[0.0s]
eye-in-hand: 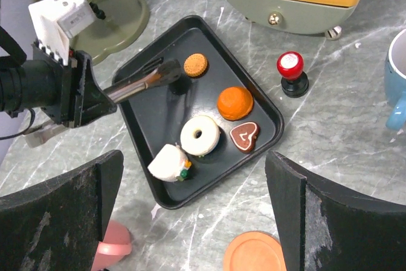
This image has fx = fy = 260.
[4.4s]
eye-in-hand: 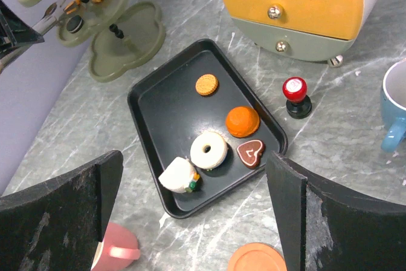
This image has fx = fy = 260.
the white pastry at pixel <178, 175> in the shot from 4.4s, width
That'd be about 2.4 inches.
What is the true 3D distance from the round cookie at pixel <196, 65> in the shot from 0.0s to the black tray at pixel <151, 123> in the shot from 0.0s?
approx 5.6 inches
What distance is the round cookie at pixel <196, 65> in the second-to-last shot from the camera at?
Maybe 19.9 inches.
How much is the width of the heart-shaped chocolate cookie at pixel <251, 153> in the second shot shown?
Best guess: 1.8 inches.
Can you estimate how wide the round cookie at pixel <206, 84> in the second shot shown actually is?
It's about 1.9 inches across.
